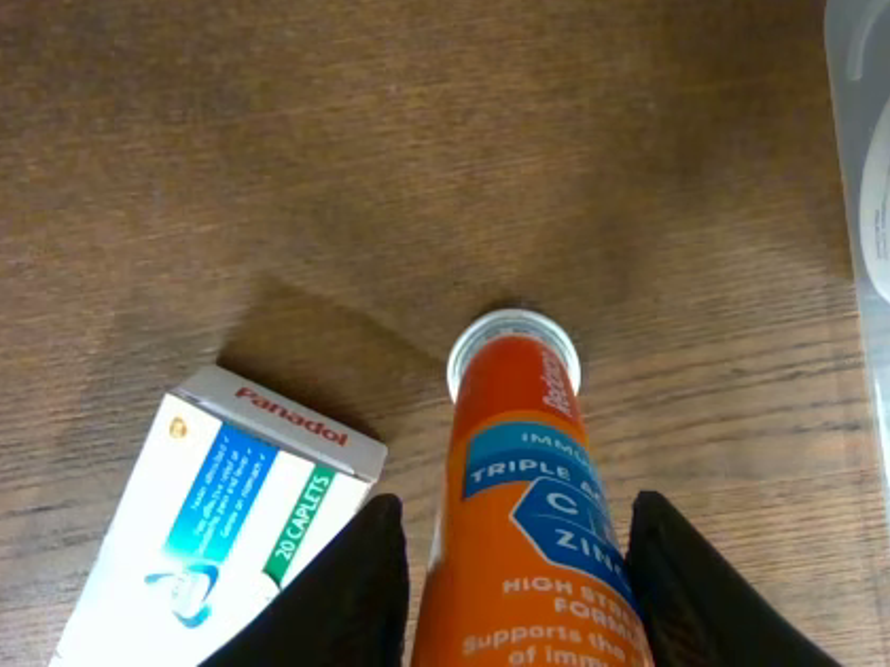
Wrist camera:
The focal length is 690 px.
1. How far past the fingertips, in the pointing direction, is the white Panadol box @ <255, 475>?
Around 5.1 centimetres.
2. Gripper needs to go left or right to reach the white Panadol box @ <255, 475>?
Left.
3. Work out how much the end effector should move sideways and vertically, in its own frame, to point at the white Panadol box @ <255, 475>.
Left 6.0 centimetres and down 3.5 centimetres.
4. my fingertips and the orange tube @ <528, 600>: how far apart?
Around 2.5 centimetres.
